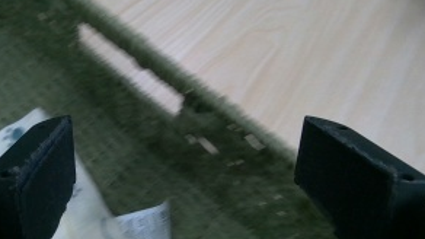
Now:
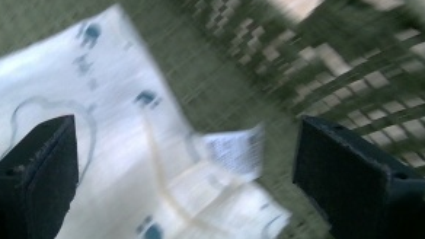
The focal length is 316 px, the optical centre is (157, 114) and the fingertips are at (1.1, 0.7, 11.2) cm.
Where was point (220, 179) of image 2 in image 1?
out of view
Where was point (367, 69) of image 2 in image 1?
[227, 152]
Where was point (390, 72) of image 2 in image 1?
[240, 154]
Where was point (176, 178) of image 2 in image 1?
out of view
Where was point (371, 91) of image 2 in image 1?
[236, 167]
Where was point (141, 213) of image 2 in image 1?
out of view
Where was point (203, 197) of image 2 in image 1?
out of view
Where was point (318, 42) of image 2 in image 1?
[191, 132]
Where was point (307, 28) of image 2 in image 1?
[180, 123]
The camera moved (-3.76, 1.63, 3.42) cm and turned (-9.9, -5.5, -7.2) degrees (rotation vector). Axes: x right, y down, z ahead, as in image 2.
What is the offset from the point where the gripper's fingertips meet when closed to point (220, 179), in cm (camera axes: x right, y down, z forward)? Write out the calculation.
Match in image 1: out of view, so can't triangulate
Depth ≈ 17.7 cm
Right of the camera = (x − centre x) × depth / focal length = (220 − 157) × 17.7 / 316 = 3.5 cm
Down from the camera = (y − centre y) × depth / focal length = (179 − 114) × 17.7 / 316 = 3.6 cm
Offset = (right, down, depth) − fingertips = (3.5, 3.6, 17.7) − (1.1, 0.7, 11.2) = (2.4, 2.9, 6.5) cm
Between the fingers? no
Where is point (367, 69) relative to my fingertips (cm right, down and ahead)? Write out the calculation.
Match in image 1: (227, 152)
Lens distortion: small
With the camera's turn undone = (227, 152) rotated by (9.9, 5.5, 7.2) degrees = (257, 108)
Shift in x = 257 − 367 = -110 px
Pixels from centre = 257 − 157 = 100 px
Depth = (focal length × move right − pixels from centre × move ahead) / shift = (316 × (-3.76) − 100 × 3.42) / (-110) = (-1188.16 − 342) / (-110) = -1530.16 / (-110) = 13.9 cm
Right of the camera = (x − centre x) × depth / focal length = (367 − 157) × 13.9 / 316 = 9.2 cm
Down from the camera = (y − centre y) × depth / focal length = (69 − 114) × 13.9 / 316 = -2.0 cm
Offset = (right, down, depth) − fingertips = (9.2, -2.0, 13.9) − (1.1, 0.7, 11.2) = (8.1, -2.7, 2.7) cm
Between the fingers? no
